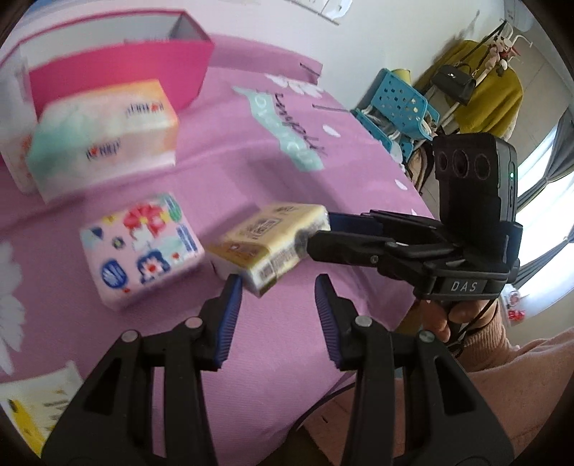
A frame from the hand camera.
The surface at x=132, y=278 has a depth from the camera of 0.102 m.
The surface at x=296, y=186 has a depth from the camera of 0.235 m.
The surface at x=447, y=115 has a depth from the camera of 0.753 m.
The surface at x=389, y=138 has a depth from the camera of 0.710 m.
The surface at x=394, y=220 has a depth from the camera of 0.169 m.
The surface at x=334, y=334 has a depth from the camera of 0.079 m.
